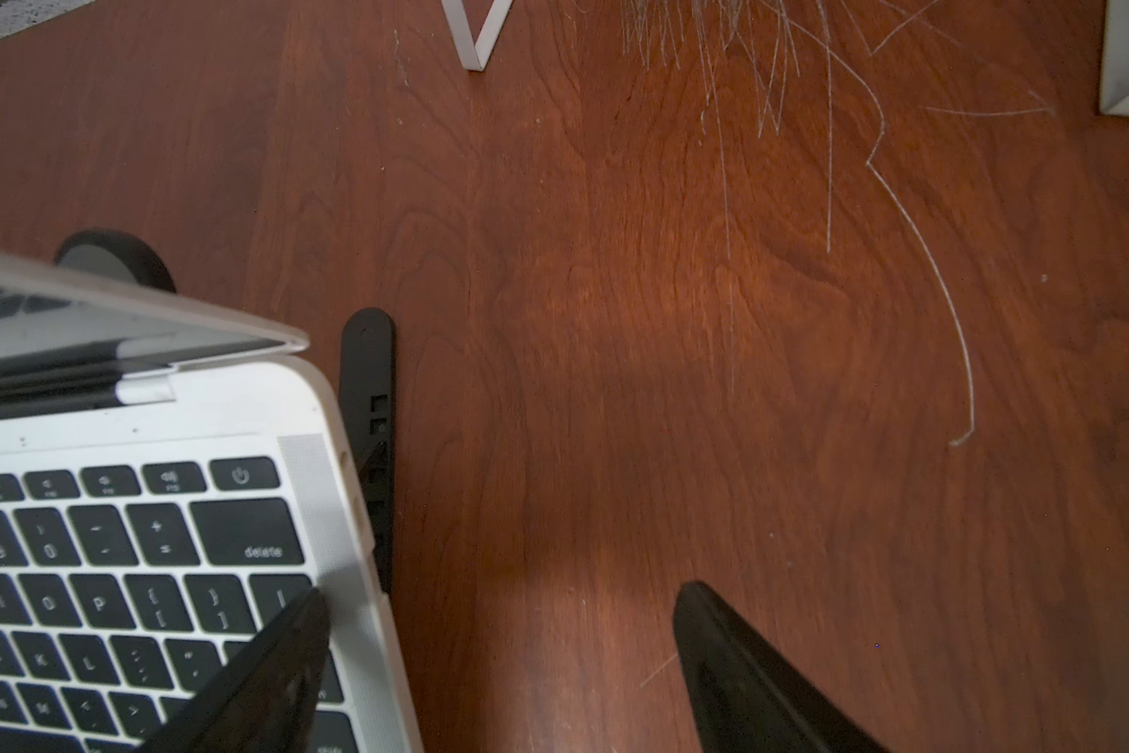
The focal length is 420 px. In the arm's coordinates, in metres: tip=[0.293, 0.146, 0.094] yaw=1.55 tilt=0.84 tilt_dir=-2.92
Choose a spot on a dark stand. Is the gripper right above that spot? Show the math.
Dark stand: at (370, 405)
Going straight down, the gripper lands at: (563, 575)
Gap right in the picture ≈ -0.093 m
Gap up in the picture ≈ 0.071 m
Picture right, in the arm's axes = (cos(yaw), sin(yaw)) = (cos(1.55), sin(1.55)) = (0.021, 1.000)
Picture up, in the arm's axes = (-sin(yaw), cos(yaw)) = (-1.000, 0.021)
Move = gap right · picture right + gap up · picture up = -0.093 · (0.021, 1.000) + 0.071 · (-1.000, 0.021) = (-0.073, -0.092) m
New position = tip + move = (0.293, 0.146) + (-0.073, -0.092) = (0.220, 0.054) m
Distance to move = √((-0.073)² + (-0.092)²) = 0.117 m
Lined up (within 0.02 m)? 0.117 ≥ 0.02, so no
